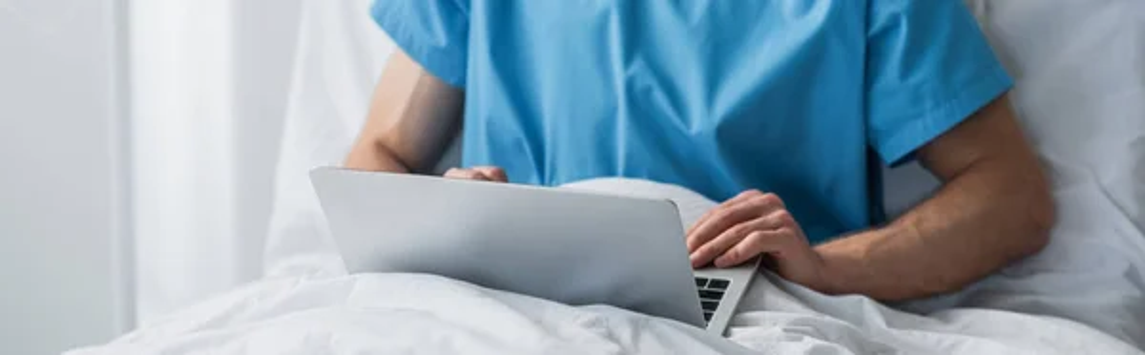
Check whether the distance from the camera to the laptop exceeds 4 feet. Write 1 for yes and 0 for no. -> 1
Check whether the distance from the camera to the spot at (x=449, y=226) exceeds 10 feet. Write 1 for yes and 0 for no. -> 0
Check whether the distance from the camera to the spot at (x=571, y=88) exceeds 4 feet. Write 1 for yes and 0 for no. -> 1
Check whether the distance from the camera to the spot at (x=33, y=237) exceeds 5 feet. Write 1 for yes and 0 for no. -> 1
